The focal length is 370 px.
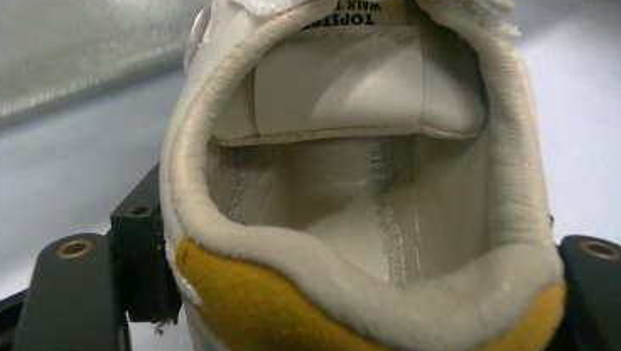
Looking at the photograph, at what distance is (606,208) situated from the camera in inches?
6.86

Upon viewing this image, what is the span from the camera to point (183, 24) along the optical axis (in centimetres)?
18.6

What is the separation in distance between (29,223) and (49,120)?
4.7cm

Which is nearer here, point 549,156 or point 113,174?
point 113,174

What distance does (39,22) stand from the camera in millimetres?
173

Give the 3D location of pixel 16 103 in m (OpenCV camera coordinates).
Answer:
(-0.123, -0.030, 0.146)

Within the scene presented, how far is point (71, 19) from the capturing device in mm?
177

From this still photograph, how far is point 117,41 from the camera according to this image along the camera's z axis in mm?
174

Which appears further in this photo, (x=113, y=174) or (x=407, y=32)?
(x=113, y=174)

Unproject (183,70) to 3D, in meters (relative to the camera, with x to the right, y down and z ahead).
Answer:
(-0.062, -0.051, 0.175)

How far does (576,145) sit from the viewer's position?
189 mm

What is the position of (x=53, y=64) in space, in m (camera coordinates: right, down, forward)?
(-0.119, -0.051, 0.163)

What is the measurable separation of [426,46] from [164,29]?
0.489ft

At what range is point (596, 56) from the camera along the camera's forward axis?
22.4cm

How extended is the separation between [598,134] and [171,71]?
218 mm

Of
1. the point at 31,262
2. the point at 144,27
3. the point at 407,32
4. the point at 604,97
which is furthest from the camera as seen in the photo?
the point at 604,97

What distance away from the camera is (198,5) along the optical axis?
0.194 m

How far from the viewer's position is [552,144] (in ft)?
0.616

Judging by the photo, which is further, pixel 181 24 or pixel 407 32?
pixel 181 24

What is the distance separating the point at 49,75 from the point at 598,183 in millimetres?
261

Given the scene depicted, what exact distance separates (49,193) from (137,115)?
0.047 m

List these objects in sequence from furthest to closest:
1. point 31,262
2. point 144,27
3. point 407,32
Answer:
point 144,27
point 31,262
point 407,32
